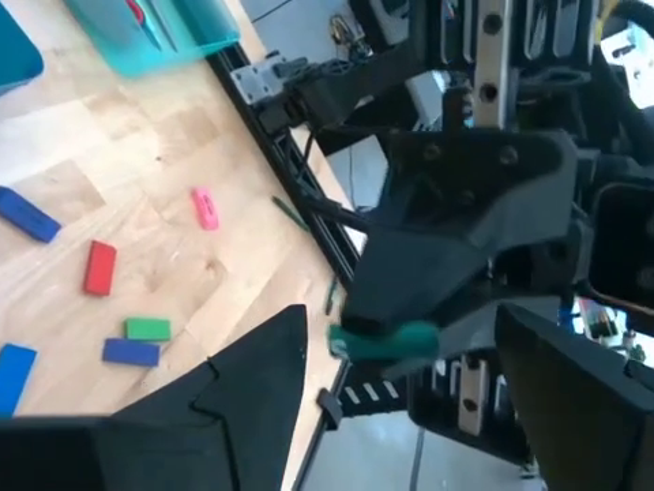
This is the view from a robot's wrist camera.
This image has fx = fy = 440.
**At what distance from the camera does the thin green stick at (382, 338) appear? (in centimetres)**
about 9.8 cm

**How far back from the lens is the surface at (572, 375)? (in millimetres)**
about 71 mm

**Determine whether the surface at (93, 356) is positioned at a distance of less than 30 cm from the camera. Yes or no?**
no

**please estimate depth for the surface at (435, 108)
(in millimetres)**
about 1049 mm

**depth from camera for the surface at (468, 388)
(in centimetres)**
about 17.4 cm

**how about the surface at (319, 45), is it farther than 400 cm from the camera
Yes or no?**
no

